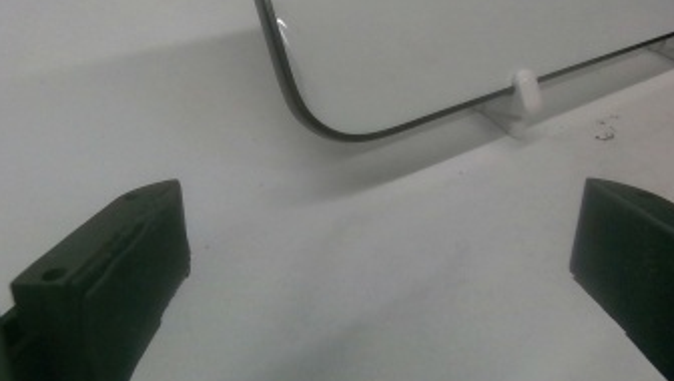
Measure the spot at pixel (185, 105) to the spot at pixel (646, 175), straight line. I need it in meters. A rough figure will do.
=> About 0.25 meters
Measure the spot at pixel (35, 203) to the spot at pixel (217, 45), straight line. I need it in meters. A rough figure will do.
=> About 0.15 meters
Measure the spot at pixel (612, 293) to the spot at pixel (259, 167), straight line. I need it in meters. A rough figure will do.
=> About 0.16 meters
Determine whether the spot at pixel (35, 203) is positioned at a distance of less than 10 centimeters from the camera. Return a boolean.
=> False
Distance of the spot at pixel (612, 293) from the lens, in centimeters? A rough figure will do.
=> About 9 centimeters
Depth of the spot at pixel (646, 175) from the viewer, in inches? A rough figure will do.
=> About 9 inches
